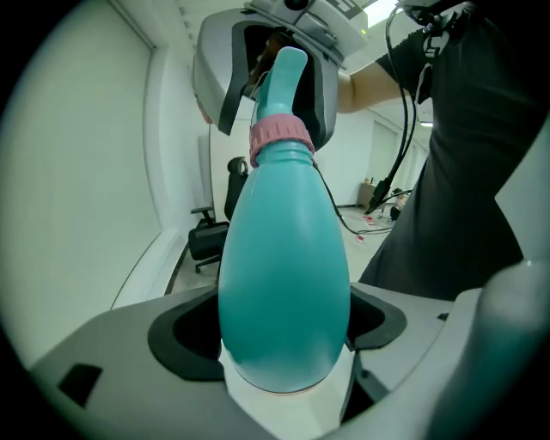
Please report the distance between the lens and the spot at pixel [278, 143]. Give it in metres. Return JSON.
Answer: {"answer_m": 0.07}
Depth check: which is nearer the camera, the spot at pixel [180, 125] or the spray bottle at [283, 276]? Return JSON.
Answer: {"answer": "spray bottle at [283, 276]"}
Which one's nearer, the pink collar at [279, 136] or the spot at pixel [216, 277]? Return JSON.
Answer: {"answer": "pink collar at [279, 136]"}
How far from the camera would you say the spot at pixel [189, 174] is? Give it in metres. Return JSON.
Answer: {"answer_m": 1.77}
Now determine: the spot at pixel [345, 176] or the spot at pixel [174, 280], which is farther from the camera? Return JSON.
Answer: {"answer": "spot at pixel [345, 176]"}
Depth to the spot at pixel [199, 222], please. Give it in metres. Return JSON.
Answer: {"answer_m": 2.24}
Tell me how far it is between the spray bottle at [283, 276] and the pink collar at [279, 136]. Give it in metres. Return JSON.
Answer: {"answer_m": 0.08}
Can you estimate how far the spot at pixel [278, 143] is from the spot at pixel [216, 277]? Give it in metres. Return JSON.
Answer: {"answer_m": 1.61}
